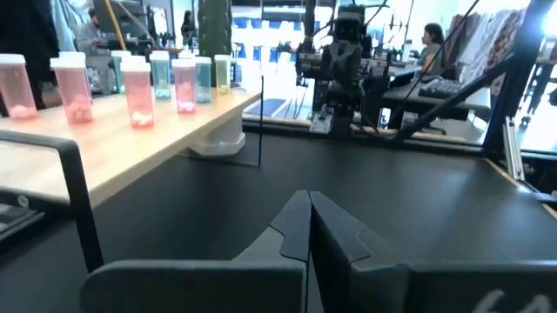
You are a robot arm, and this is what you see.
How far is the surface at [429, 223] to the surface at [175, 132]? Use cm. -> 36.7
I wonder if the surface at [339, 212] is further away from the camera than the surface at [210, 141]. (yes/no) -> no
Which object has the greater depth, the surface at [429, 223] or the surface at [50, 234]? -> surface at [429, 223]
